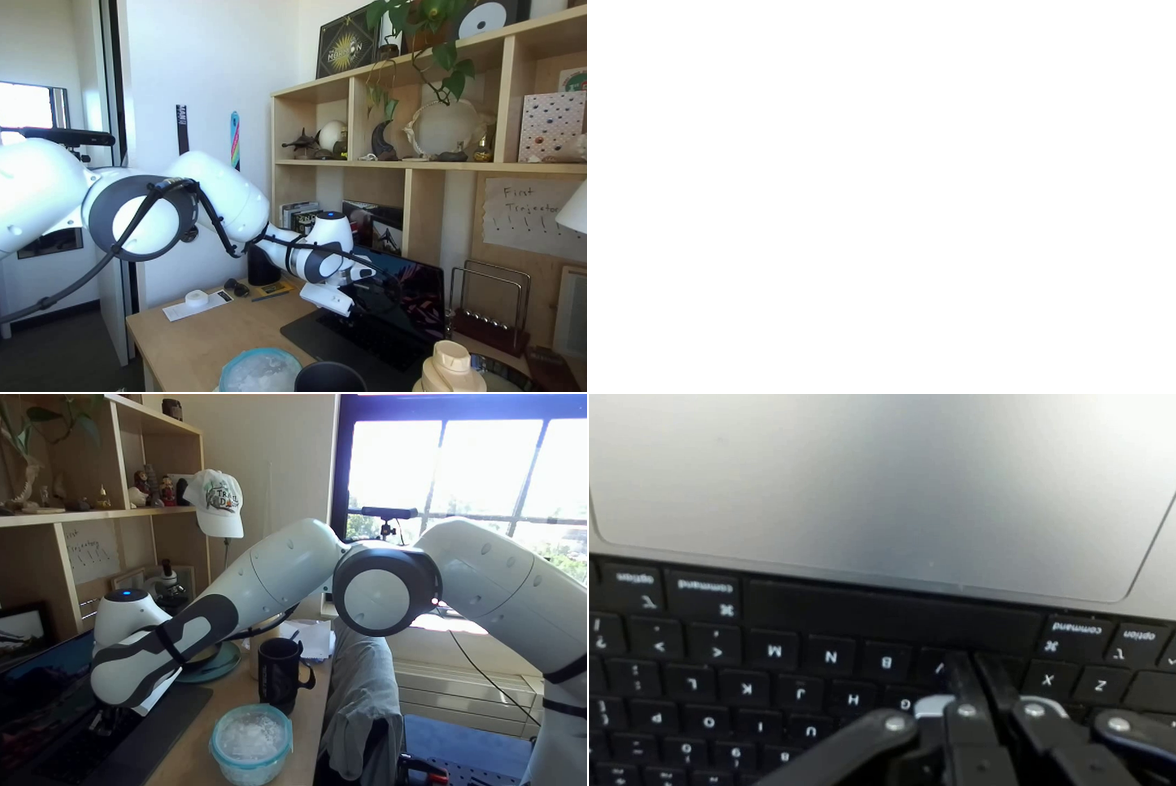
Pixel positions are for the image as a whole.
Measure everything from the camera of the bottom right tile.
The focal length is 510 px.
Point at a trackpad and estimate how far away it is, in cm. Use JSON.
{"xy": [873, 484], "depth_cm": 13.9}
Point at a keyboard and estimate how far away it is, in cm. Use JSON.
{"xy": [749, 686], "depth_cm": 17.9}
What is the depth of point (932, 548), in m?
0.150
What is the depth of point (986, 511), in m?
0.144
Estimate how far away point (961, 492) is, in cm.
14.1
